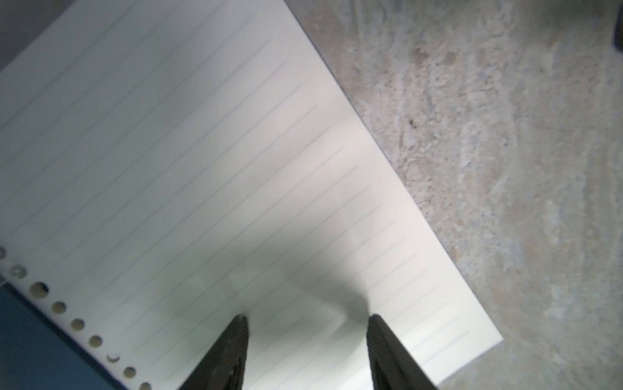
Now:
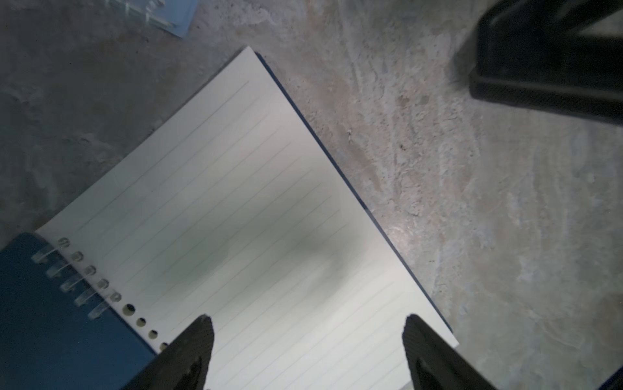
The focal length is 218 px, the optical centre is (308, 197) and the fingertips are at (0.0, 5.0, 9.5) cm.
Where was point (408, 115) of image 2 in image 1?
[425, 79]
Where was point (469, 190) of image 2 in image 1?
[497, 192]
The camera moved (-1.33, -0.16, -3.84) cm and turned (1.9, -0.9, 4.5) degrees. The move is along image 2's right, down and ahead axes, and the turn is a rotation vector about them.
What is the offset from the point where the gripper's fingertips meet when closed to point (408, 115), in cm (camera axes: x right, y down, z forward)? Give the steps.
In image 1: (425, 79)
Lens distortion: small
Without the rotation = (425, 79) rotated by (-1.9, 0.9, -4.5) degrees = (418, 78)
Parallax in y = 78 - 115 = -37 px
Pixels from centre = 78 - 197 = -119 px
Depth = (focal length * move down - pixels from centre * move ahead) / parallax = (218 * (-0.16) - (-119) * (-3.84)) / (-37) = (-34.88 - 456.96) / (-37) = -491.84 / (-37) = 13.3 cm
Right of the camera ~ 6.1 cm
Down from the camera ~ -4.7 cm
Offset = (right, down, depth) - fingertips = (6.1, -4.7, 13.3) - (0.0, 5.0, 9.5) = (6.1, -9.7, 3.8) cm
Between the fingers? no
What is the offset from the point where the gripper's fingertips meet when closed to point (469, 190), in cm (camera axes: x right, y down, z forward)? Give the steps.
In image 1: (497, 192)
Lens distortion: small
Without the rotation = (497, 192) rotated by (-1.9, 0.9, -4.5) degrees = (502, 184)
Parallax in x = 502 - 469 = 33 px
Pixels from centre = 502 - 308 = 194 px
Depth = (focal length * move right - pixels from centre * move ahead) / parallax = (218 * (-1.33) - 194 * (-3.84)) / 33 = (-289.94 - (-744.96)) / 33 = 455.02 / 33 = 13.8 cm
Right of the camera = (x - centre x) * depth / focal length = (469 - 308) * 13.8 / 218 = 10.2 cm
Down from the camera = (y - centre y) * depth / focal length = (190 - 197) * 13.8 / 218 = -0.4 cm
Offset = (right, down, depth) - fingertips = (10.2, -0.4, 13.8) - (0.0, 5.0, 9.5) = (10.2, -5.4, 4.3) cm
Between the fingers? no
